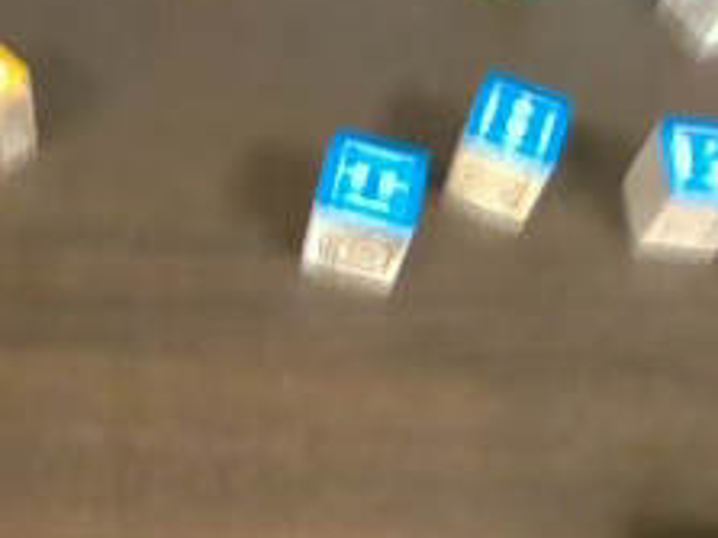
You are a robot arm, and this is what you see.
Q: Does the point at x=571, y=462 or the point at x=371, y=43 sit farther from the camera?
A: the point at x=371, y=43
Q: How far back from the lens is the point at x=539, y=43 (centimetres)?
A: 40.6 centimetres
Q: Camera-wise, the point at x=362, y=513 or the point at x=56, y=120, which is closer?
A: the point at x=362, y=513
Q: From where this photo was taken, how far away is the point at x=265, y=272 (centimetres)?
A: 32.6 centimetres
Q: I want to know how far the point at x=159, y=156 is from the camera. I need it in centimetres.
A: 34.4 centimetres
